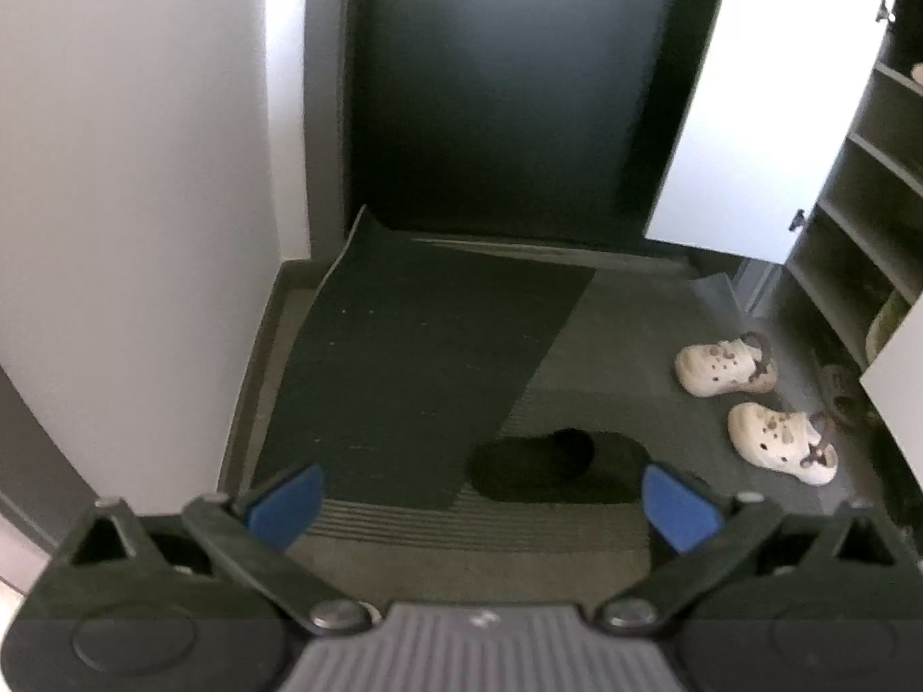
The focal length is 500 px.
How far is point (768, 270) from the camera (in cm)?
104.8
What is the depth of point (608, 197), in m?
1.115
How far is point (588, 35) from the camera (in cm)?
85.5
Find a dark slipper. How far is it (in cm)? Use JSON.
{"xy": [567, 463], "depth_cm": 71.9}
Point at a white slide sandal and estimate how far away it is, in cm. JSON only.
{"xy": [768, 439], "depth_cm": 77.3}
